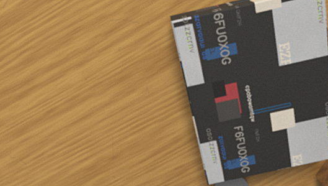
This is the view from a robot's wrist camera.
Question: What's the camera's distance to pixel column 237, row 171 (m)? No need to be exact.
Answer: 0.20 meters

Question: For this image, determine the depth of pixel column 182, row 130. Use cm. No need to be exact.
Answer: 22 centimeters

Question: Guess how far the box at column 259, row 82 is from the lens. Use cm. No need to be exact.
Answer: 19 centimeters

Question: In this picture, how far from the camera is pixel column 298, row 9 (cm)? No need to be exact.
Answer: 17 centimeters

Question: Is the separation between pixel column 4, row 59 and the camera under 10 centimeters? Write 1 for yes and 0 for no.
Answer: 0

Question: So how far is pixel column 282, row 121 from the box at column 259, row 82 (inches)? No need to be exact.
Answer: 1 inch

